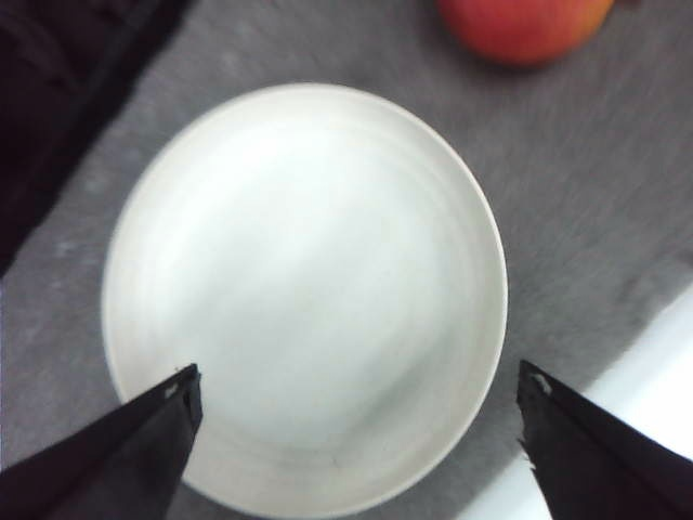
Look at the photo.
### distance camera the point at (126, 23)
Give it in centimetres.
~27.7 cm

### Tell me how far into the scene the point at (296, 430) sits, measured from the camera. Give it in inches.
~9.8 in

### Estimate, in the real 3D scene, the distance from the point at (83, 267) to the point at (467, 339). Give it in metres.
~0.230 m

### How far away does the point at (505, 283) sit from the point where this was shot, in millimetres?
~214 mm

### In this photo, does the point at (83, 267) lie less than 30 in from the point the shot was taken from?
yes

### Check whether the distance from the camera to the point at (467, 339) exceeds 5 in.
yes

